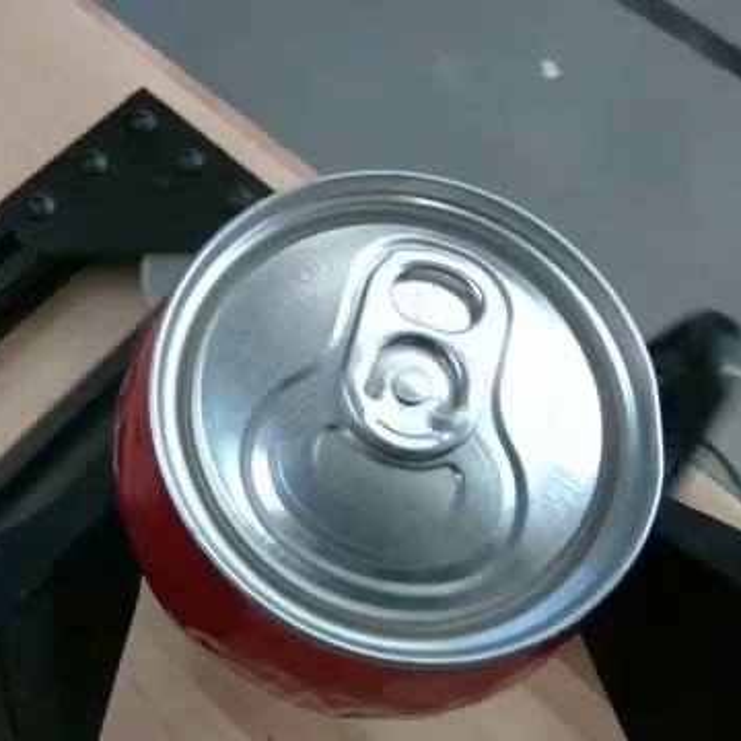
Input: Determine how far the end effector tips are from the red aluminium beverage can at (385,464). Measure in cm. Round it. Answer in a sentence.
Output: The distance separating the red aluminium beverage can at (385,464) from the fingertips is 4 centimetres.
